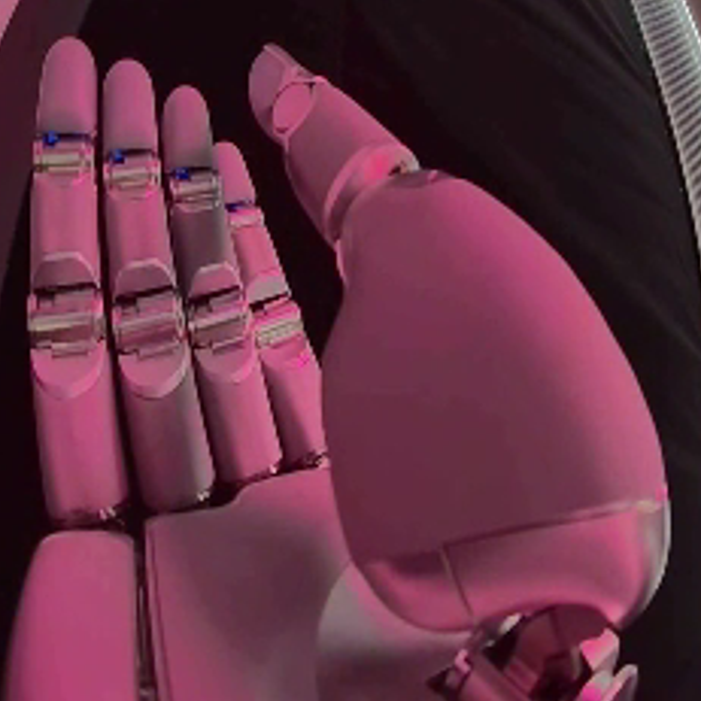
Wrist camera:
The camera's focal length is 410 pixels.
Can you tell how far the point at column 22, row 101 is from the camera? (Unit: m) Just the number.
0.212
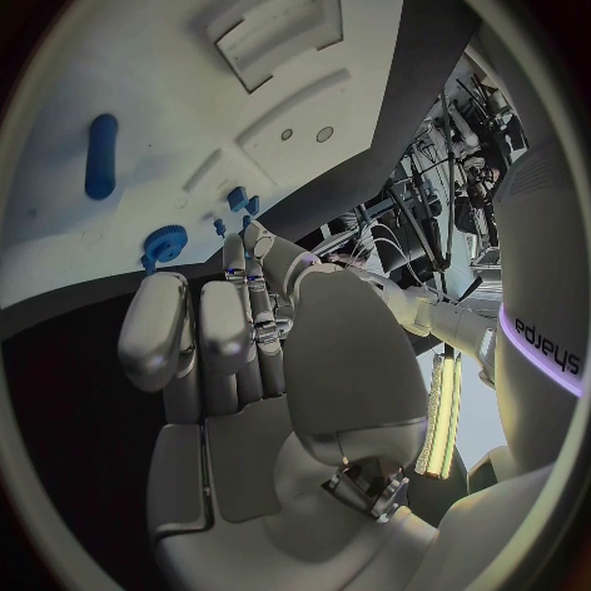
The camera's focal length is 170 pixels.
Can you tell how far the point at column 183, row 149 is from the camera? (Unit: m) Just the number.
0.097
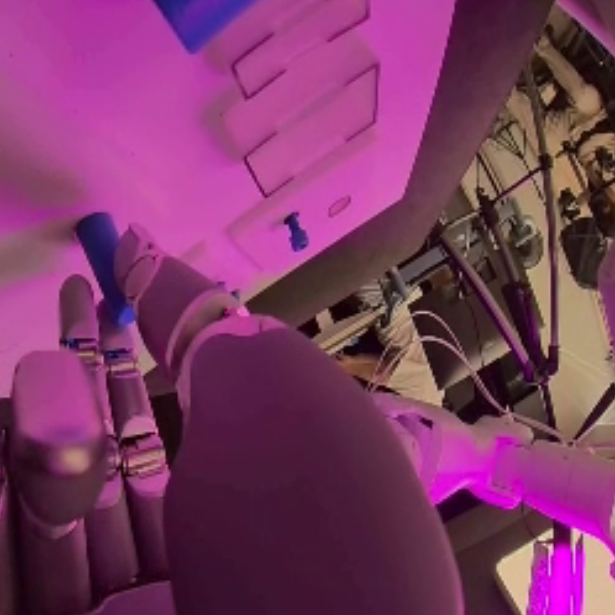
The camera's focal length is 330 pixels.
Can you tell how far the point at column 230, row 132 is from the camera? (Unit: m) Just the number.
0.134
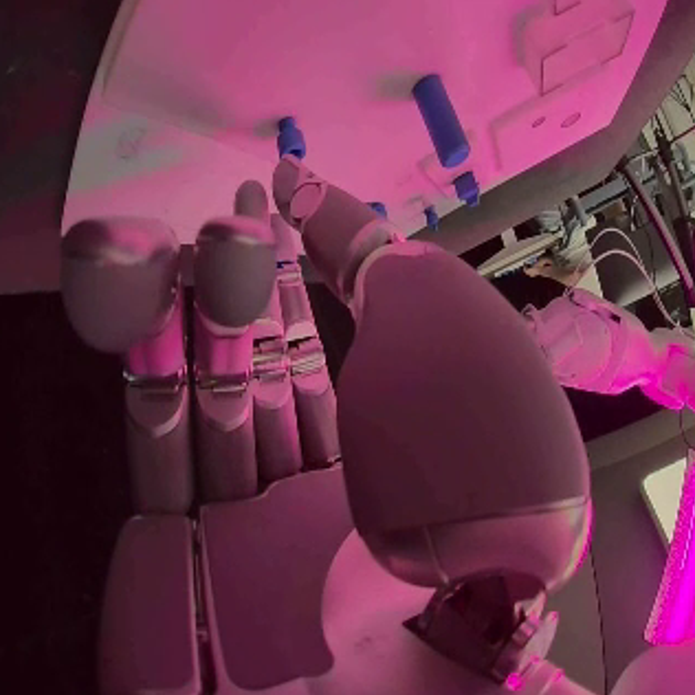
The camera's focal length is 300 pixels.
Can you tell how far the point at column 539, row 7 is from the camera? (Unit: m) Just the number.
0.089
